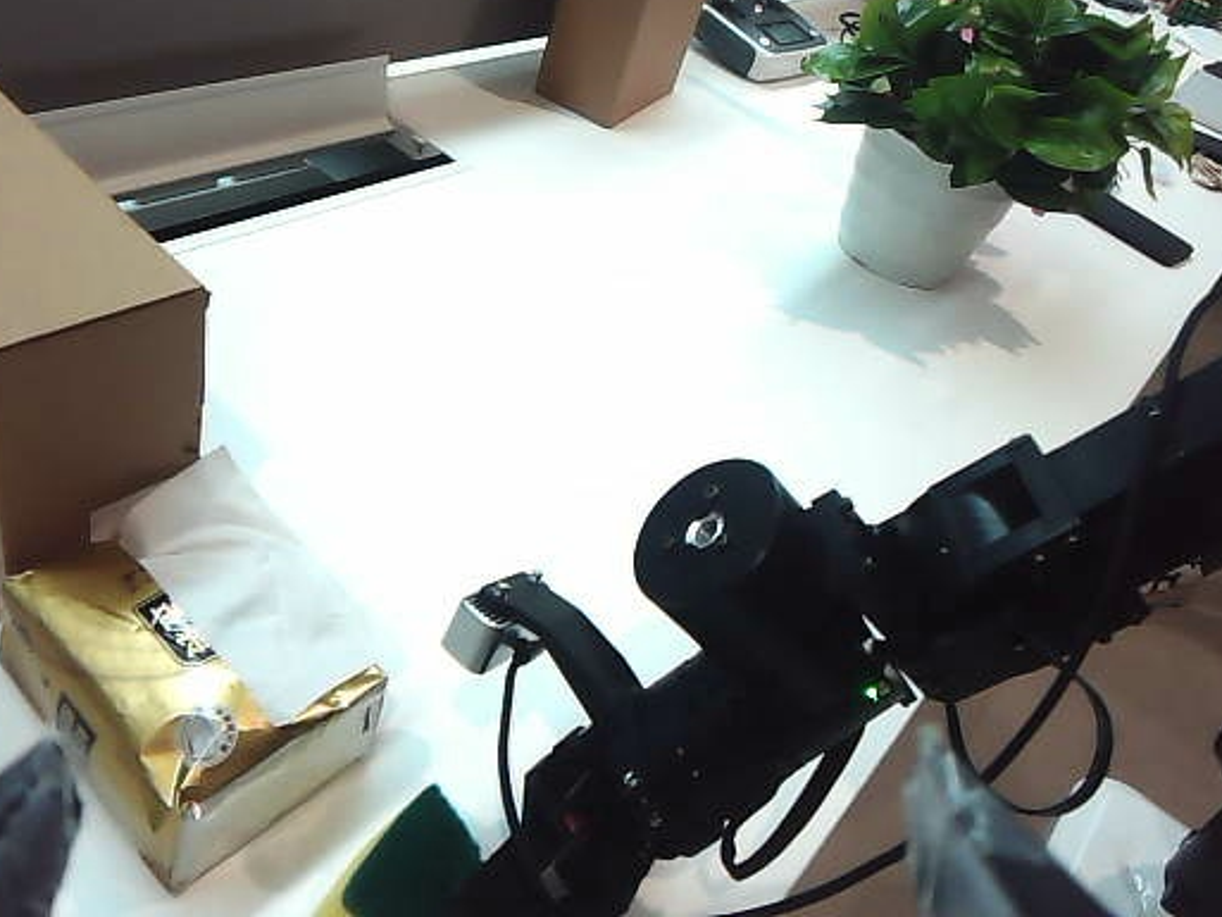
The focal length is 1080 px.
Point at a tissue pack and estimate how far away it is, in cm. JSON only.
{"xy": [184, 756], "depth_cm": 41.1}
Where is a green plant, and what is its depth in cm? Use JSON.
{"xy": [1020, 89], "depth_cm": 84.2}
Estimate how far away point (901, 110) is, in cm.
90.4
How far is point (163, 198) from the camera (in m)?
0.797
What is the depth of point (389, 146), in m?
0.950
